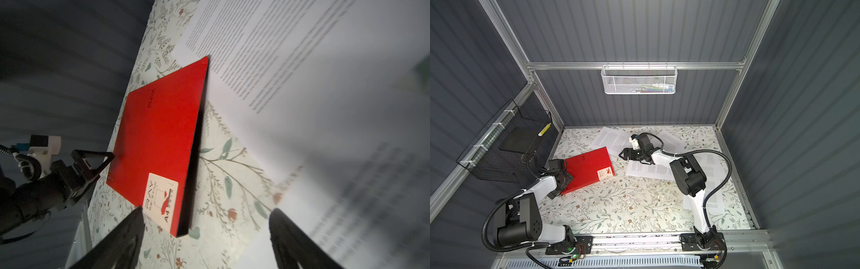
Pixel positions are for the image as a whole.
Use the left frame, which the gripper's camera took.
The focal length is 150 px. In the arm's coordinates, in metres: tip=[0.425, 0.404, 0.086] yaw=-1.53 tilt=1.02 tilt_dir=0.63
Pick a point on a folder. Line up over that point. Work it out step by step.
Folder: at (158, 130)
Where the gripper would land: (255, 205)
Error right in the image ≈ -0.168 m
Error up in the image ≈ 0.106 m
Image right, in the arm's axes = (cos(yaw), sin(yaw)) = (cos(-1.53), sin(-1.53)) = (0.041, -0.999)
Image up, in the arm's axes = (-sin(yaw), cos(yaw)) = (0.999, 0.041)
Move = error right · image right + error up · image up = -0.168 · (0.041, -0.999) + 0.106 · (0.999, 0.041) = (0.099, 0.172) m
Goal = tip + move = (0.425, 0.404) + (0.099, 0.172) = (0.524, 0.576) m
Length of the move = √(0.099² + 0.172²) = 0.198 m
Already lined up (within 0.02 m)? 0.198 ≥ 0.02, so no
